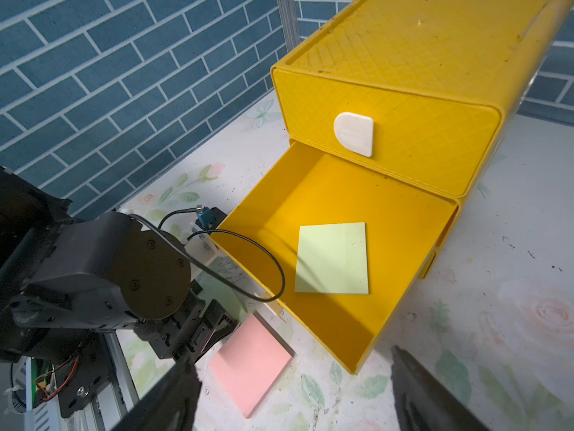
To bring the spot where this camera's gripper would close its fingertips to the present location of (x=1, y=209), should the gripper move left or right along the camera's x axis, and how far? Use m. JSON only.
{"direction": "left", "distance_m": 0.157}

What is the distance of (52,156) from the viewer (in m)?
0.489

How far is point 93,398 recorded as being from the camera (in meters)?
0.324

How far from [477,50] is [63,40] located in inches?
24.30

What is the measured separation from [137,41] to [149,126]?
158 millimetres

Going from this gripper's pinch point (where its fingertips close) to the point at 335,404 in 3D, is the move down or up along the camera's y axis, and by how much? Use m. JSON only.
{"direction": "down", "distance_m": 0.137}

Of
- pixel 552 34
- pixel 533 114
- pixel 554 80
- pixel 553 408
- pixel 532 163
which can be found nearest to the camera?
pixel 552 34

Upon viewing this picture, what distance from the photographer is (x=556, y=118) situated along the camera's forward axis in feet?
1.387

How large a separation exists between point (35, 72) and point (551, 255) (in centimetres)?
82.0

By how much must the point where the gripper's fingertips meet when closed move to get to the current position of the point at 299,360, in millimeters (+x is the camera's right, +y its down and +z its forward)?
(15, 111, 195)

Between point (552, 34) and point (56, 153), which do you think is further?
point (56, 153)

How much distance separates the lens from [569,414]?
0.213m

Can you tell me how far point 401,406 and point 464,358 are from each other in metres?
0.241

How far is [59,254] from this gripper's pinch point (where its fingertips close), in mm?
146

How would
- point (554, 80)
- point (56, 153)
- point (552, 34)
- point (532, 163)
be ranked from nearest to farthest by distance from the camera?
point (552, 34)
point (532, 163)
point (554, 80)
point (56, 153)

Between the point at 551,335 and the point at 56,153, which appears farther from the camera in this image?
the point at 56,153

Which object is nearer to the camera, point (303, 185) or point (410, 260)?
point (410, 260)

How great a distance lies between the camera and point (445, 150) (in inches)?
6.70

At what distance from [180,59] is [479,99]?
24.50 inches

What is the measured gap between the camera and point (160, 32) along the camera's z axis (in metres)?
0.526

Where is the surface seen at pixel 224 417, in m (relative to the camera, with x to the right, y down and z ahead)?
(-0.072, 0.217, 0.272)

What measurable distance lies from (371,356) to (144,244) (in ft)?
0.852

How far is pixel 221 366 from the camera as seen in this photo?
298 mm

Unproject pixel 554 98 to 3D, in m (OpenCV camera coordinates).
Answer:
(0.452, -0.185, 0.412)

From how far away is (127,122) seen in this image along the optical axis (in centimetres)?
55.4

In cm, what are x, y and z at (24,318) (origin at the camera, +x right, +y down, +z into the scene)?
(-16.8, 6.1, 15.3)

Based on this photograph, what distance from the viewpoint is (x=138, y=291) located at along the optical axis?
0.472 ft
